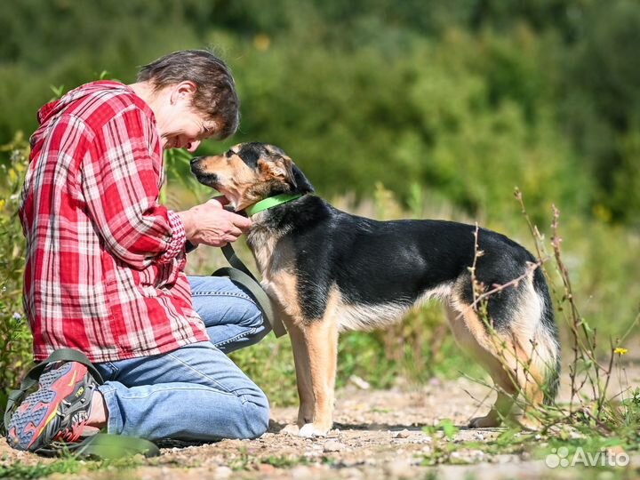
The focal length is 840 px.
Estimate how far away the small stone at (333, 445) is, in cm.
398.2
